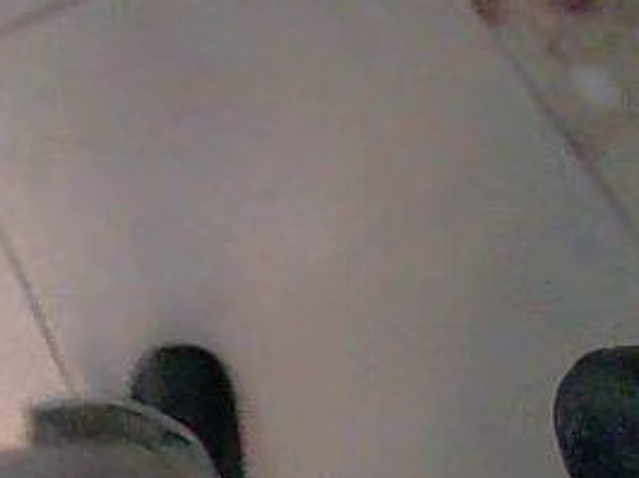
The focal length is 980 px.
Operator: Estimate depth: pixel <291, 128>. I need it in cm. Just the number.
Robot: 63.1
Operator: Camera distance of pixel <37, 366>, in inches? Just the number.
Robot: 23.9
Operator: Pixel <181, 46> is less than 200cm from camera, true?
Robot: Yes
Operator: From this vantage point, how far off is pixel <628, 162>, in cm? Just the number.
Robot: 65.6
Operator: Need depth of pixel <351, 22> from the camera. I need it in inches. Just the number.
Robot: 25.2
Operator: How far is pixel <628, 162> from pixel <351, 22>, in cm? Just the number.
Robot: 19.8
